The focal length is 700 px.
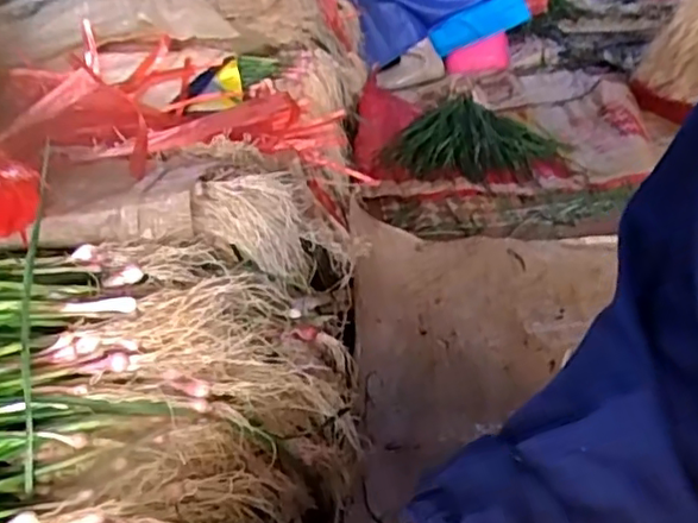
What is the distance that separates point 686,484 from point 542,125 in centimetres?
158.6

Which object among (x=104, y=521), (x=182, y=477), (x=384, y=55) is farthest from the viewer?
(x=384, y=55)

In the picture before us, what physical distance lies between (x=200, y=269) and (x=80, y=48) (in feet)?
2.065

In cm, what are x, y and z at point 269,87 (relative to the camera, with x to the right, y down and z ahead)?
(-13.2, -28.8, 116.5)

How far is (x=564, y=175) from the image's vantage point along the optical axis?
1572 millimetres

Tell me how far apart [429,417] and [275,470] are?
0.354m

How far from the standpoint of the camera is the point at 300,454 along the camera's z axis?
0.614 metres

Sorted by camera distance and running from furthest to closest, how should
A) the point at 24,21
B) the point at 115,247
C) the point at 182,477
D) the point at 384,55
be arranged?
1. the point at 384,55
2. the point at 24,21
3. the point at 115,247
4. the point at 182,477

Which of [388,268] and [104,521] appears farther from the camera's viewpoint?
[388,268]

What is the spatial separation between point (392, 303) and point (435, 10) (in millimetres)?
1313

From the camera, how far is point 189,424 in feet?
1.754

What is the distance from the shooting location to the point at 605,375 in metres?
0.341

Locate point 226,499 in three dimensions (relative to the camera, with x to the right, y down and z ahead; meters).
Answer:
(-0.089, 0.174, 0.514)

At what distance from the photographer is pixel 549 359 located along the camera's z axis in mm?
1004

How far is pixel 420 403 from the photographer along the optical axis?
93.3 cm

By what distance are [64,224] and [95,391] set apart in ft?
0.655

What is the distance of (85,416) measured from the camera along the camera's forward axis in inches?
20.24

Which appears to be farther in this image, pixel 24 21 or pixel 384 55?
pixel 384 55

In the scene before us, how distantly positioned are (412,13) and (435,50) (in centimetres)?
13.6

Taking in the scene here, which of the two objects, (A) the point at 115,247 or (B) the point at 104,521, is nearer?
(B) the point at 104,521

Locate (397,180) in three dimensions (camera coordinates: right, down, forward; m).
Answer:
(0.105, -0.175, 1.513)

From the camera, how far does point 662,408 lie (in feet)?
1.027

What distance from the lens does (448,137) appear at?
65.51 inches
